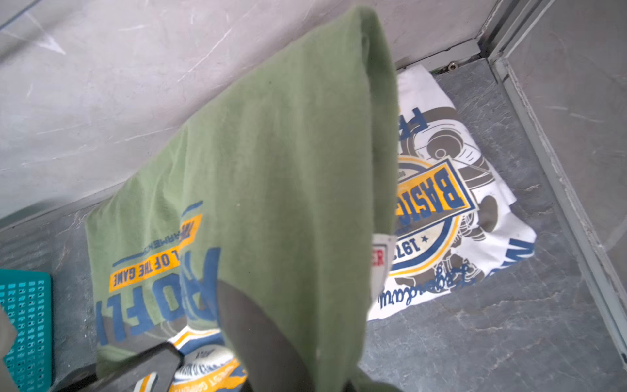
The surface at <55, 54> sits 0.179 meters from the camera.
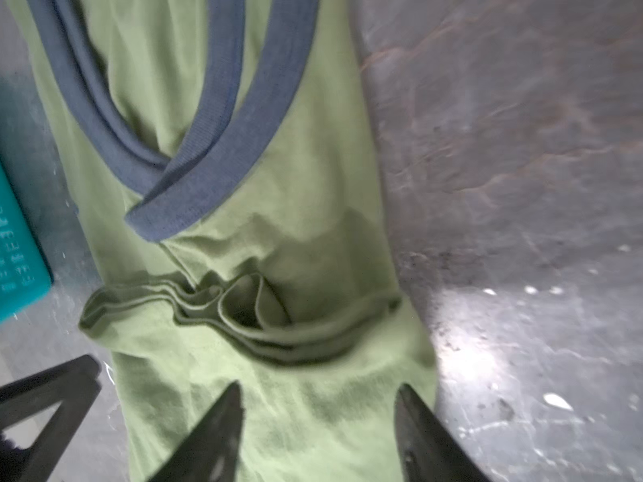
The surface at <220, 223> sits 0.129 meters from the camera.
